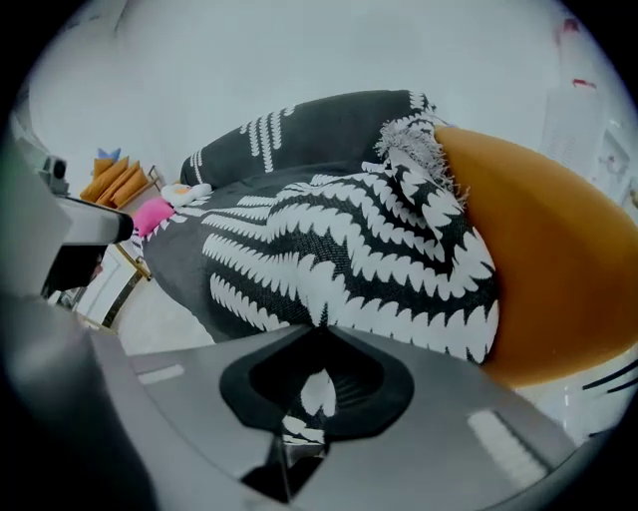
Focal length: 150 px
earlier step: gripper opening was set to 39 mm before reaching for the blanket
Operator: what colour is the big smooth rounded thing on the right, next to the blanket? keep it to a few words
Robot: orange-brown
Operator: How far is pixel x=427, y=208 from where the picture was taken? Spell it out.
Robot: sixteen centimetres
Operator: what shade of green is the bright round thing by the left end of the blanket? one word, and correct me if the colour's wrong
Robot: pink
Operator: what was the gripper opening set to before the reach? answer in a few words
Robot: 39 mm
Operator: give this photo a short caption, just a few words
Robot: gripper at a patterned, fringed blanket
